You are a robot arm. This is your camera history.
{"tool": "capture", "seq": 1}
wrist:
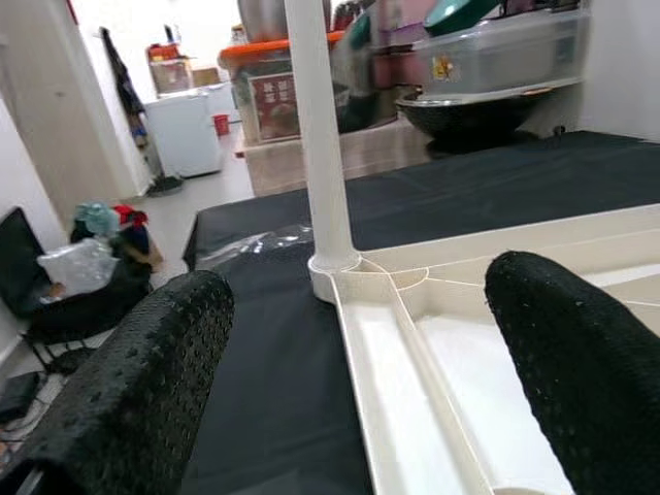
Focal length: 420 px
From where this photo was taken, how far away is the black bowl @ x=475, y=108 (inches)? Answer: about 35.5 in
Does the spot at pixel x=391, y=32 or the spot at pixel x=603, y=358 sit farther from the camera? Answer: the spot at pixel x=391, y=32
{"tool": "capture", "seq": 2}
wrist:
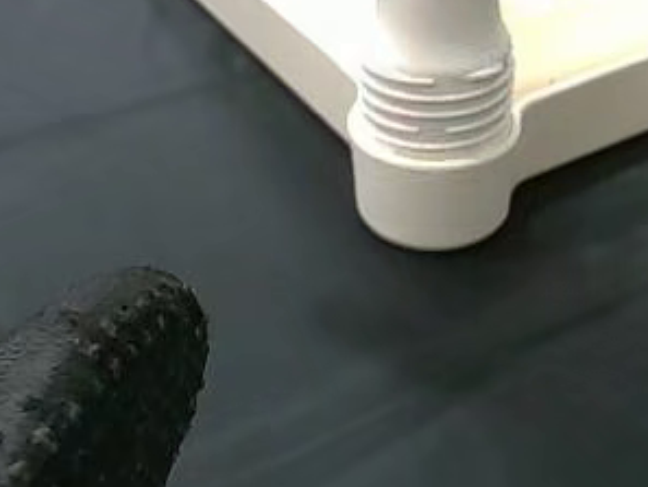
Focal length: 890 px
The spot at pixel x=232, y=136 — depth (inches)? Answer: about 13.1 in
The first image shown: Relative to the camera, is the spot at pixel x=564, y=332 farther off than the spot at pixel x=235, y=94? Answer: no
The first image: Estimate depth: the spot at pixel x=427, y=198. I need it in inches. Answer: about 24.6 in
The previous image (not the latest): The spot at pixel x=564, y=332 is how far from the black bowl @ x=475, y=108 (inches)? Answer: about 36.5 in
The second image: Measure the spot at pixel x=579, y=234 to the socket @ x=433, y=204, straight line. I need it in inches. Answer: about 2.0 in
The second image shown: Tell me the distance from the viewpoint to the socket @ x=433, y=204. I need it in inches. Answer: about 10.2 in
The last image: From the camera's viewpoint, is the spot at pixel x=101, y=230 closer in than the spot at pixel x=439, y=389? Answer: no
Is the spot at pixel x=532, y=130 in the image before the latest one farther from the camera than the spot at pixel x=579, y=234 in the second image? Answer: yes
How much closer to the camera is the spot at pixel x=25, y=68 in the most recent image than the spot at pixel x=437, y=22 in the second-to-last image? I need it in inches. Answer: 21.5 in
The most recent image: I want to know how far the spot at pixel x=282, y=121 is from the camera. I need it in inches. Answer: about 13.3 in
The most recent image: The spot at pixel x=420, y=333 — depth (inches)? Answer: about 9.6 in
